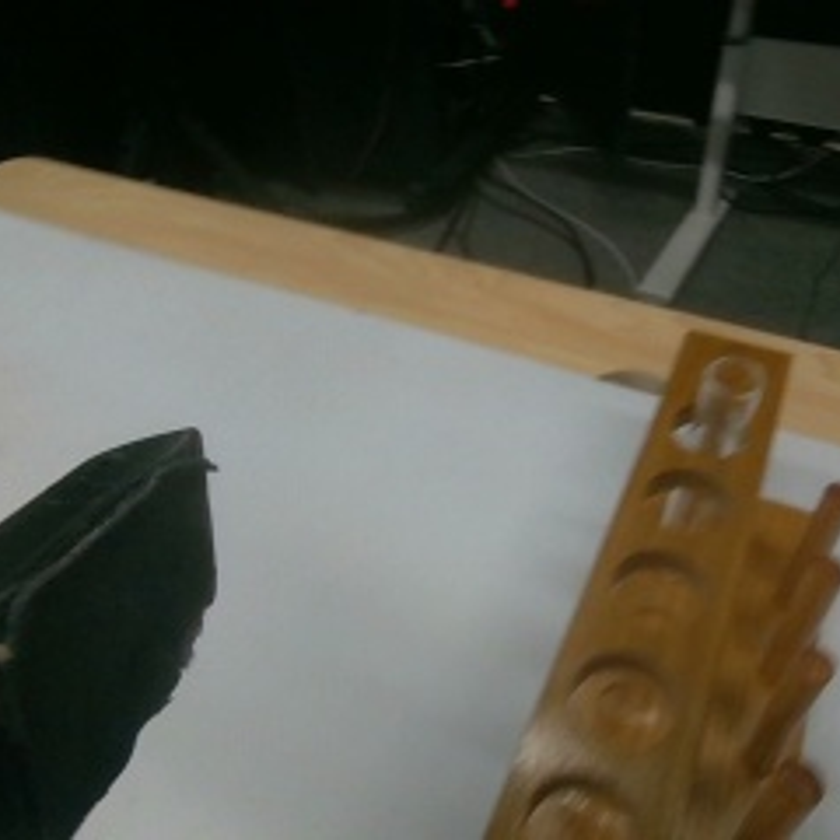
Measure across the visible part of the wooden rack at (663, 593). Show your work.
Real span ≈ 6.1 cm
Edge pixels: (590, 578), (831, 674)
Span in pixels = √((831 − 590)² + (674 − 578)²) = 259 px
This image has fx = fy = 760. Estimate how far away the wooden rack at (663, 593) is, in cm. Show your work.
Depth = focal length × real span / span in pixels = 760 × 6.1 / 259 = 17.9 cm
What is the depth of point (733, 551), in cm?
19.1
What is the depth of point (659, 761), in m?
0.153
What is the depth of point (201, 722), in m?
0.248
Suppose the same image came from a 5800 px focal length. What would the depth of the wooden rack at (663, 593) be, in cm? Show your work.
Depth = focal length × real span / span in pixels = 5800 × 6.1 / 259 = 136.6 cm
